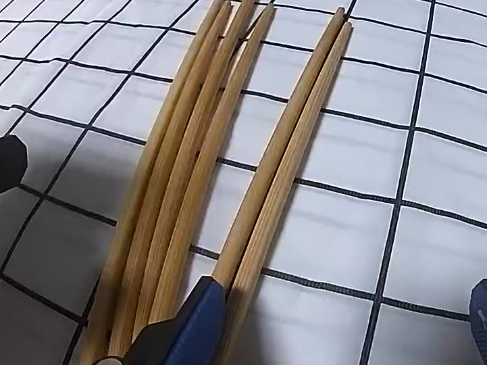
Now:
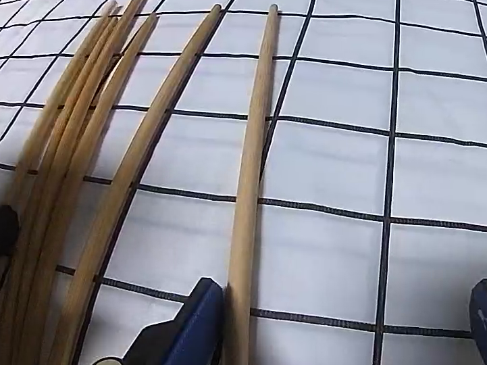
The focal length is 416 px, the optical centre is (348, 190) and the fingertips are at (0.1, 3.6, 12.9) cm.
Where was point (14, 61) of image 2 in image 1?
[114, 27]
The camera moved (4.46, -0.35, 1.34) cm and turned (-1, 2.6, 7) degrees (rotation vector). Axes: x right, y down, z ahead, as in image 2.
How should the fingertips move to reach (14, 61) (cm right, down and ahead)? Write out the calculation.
In image 1: (114, 27)
Lens distortion: too large to triangulate
Estimated depth: about 18.6 cm
Right of the camera: about -20.6 cm
Down from the camera: about -7.9 cm
Offset = (right, down, depth) - fingertips = (-20.6, -7.9, 18.6) - (0.1, 3.6, 12.9) = (-20.7, -11.5, 5.7) cm
Between the fingers? no
